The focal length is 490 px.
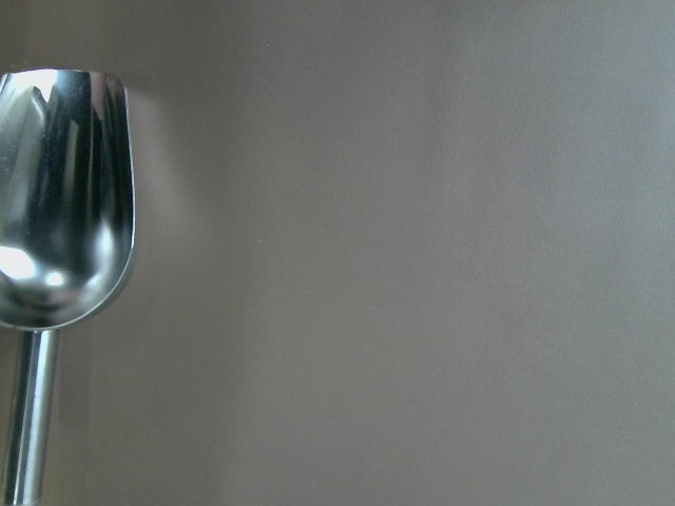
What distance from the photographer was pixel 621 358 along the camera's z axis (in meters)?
0.31

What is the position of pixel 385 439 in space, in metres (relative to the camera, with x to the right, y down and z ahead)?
(0.030, 0.121, 0.314)

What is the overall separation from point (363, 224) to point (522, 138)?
0.359 feet

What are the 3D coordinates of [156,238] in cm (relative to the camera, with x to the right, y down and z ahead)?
(-11.2, -0.8, 30.1)

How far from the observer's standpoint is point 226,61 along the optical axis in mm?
290

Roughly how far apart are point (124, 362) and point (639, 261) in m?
0.33

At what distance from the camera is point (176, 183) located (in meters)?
0.30

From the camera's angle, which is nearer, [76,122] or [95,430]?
[76,122]

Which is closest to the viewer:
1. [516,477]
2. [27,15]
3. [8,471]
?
[8,471]

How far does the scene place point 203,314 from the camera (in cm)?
30.5

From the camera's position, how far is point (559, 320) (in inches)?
12.10

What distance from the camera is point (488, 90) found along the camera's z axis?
0.960ft

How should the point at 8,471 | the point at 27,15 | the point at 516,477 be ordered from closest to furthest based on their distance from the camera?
the point at 8,471 < the point at 27,15 < the point at 516,477

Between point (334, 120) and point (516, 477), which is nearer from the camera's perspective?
point (334, 120)

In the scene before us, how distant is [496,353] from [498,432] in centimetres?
5.2

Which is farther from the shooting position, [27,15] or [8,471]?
[27,15]

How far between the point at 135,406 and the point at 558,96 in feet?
1.07

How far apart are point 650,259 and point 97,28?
0.36 meters

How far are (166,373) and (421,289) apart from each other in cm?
16.9

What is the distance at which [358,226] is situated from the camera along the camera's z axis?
0.985 feet

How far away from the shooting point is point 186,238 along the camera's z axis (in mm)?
300

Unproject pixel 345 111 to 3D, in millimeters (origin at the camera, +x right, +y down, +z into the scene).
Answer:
(4, -84, 293)

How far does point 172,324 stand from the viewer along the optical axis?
0.30m
